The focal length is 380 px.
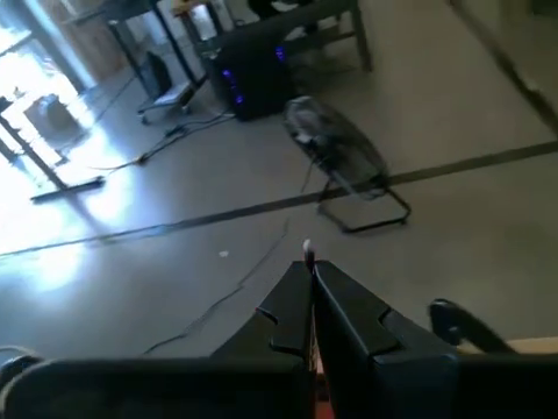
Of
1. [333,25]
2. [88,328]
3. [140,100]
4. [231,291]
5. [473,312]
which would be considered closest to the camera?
[473,312]

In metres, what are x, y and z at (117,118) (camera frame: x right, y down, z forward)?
(-1.631, -0.924, 3.810)

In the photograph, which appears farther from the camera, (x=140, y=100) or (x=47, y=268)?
(x=140, y=100)

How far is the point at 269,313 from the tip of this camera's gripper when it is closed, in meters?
0.040

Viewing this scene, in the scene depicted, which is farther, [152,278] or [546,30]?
[546,30]

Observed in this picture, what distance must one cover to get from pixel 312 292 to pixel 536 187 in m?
1.784

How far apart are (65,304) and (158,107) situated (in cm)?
203.4

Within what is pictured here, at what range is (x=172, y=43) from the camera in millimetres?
3155

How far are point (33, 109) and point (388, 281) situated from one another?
3.955 m

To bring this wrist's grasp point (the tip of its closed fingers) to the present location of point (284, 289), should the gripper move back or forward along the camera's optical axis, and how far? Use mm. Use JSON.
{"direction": "back", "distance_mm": 26}

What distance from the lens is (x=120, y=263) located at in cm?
209.0

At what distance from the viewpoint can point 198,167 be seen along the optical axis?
258.8 centimetres

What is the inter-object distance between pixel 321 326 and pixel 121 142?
141.87 inches

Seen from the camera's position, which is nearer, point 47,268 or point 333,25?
point 47,268

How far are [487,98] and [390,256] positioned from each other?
121.6 centimetres

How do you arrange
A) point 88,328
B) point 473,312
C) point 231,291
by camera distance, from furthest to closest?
point 88,328 → point 231,291 → point 473,312

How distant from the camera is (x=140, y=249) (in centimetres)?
212.2

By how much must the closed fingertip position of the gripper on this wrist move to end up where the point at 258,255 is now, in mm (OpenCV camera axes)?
(-106, 197, 1662)

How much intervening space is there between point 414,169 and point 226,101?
5.189ft

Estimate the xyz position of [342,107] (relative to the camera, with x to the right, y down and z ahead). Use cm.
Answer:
(42.6, -68.5, 253.8)

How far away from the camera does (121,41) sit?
3252 millimetres

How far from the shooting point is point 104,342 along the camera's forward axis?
5.561 ft

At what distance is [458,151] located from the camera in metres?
1.841

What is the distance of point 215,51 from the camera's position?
2645 millimetres

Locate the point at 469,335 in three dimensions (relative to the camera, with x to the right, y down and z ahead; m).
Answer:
(0.167, 0.111, 0.329)

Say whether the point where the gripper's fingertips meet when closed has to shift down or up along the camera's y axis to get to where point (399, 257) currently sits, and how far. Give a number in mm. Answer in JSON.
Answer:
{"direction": "down", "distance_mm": 173}

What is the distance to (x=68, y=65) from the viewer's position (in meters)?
4.630
